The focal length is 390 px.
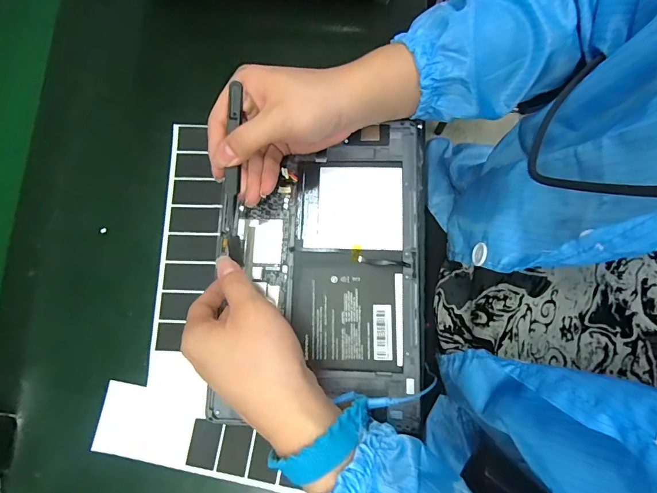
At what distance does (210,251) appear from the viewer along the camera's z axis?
36.0 centimetres

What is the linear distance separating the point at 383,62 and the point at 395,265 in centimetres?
15.9

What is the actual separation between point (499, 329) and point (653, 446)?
0.544ft

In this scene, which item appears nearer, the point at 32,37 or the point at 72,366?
the point at 72,366

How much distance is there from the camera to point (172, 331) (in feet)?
1.14

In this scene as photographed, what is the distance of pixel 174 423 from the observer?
13.04 inches

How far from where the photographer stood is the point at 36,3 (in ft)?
1.77

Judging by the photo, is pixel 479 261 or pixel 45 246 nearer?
pixel 479 261

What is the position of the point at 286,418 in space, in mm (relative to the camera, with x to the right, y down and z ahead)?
(-23, 96, 218)

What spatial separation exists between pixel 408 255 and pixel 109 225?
11.07 inches

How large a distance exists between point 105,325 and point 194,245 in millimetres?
108

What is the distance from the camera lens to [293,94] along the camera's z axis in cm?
27.6

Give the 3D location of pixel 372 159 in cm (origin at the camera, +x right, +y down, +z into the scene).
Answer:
(3.9, -7.7, 34.4)

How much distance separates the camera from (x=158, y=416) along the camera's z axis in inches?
13.14

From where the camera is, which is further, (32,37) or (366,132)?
(32,37)

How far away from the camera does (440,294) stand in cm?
43.9

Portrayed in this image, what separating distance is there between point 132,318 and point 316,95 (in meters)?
0.25

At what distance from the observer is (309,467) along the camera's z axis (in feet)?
0.70

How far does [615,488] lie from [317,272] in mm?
224

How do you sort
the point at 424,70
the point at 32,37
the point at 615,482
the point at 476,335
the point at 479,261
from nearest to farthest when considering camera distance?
the point at 615,482, the point at 424,70, the point at 479,261, the point at 476,335, the point at 32,37

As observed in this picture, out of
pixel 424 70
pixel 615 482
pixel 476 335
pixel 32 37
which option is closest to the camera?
pixel 615 482

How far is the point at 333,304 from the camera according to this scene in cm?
31.9

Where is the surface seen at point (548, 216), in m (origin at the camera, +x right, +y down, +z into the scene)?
(0.157, -0.021, 0.277)
